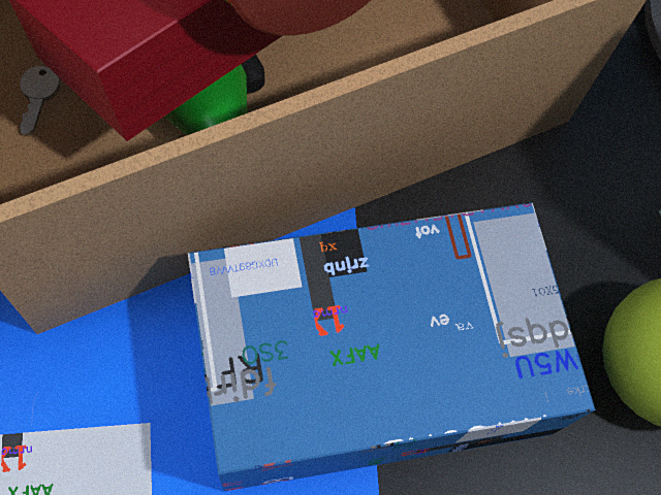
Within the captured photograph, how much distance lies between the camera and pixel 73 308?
0.41 m

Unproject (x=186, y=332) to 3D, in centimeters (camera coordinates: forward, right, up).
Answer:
(42.0, -7.0, -4.1)

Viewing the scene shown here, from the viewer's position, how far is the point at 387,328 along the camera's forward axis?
1.203 feet

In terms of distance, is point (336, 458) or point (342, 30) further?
point (342, 30)

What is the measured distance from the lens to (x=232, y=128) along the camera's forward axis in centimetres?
32.8

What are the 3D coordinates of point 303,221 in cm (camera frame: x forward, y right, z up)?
(43.7, -1.4, 1.3)

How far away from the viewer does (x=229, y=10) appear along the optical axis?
38.2 cm

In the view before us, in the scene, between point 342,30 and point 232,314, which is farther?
point 342,30

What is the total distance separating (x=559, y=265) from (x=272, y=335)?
167 millimetres

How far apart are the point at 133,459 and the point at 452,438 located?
14.5cm

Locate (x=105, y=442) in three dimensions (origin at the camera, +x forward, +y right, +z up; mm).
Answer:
(397, -103, -90)

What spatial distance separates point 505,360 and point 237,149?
14.1cm

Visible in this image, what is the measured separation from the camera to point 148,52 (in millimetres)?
364

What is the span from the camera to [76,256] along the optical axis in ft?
1.17

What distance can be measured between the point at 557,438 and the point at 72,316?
23.7 cm

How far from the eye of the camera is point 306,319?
36.5cm

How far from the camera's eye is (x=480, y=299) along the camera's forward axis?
375 millimetres

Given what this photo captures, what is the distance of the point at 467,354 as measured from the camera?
365mm

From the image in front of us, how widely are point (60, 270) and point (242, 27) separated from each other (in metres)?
0.14

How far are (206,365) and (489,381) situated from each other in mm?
117
